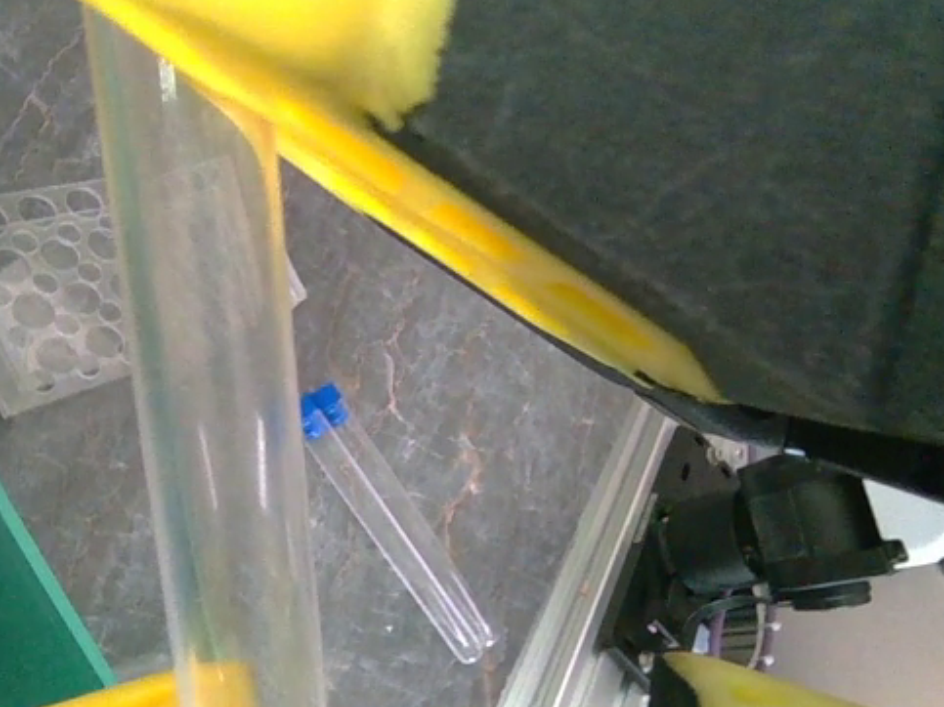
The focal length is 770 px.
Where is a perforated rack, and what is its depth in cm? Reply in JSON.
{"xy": [36, 291], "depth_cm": 29.6}
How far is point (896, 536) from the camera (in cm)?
38.4
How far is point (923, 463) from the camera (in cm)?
6.3
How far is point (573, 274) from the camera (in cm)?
4.8
